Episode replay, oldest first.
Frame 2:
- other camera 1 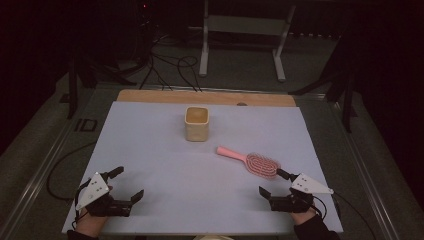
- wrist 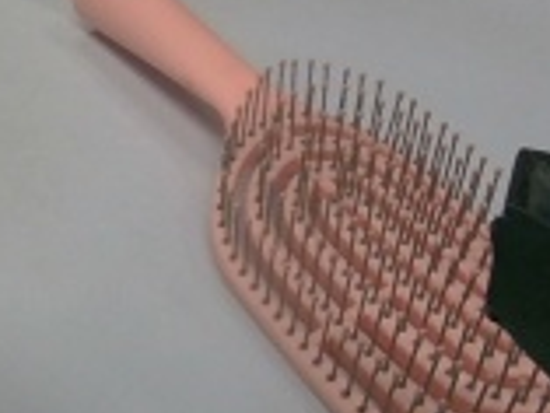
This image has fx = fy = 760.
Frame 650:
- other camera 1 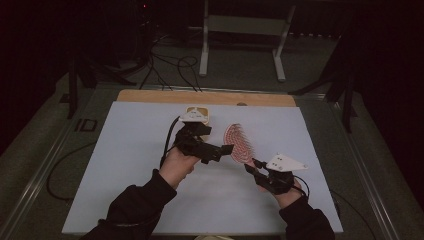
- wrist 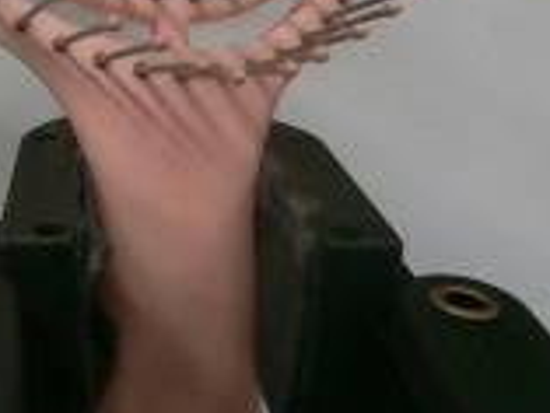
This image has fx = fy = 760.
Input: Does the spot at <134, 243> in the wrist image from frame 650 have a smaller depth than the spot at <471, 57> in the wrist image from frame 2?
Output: Yes
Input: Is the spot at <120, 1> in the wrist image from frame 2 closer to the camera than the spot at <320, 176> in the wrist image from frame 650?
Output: No
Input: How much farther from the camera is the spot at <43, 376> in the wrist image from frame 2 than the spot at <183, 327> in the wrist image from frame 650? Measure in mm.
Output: 86 mm
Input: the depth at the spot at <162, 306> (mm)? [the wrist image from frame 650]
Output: 88 mm
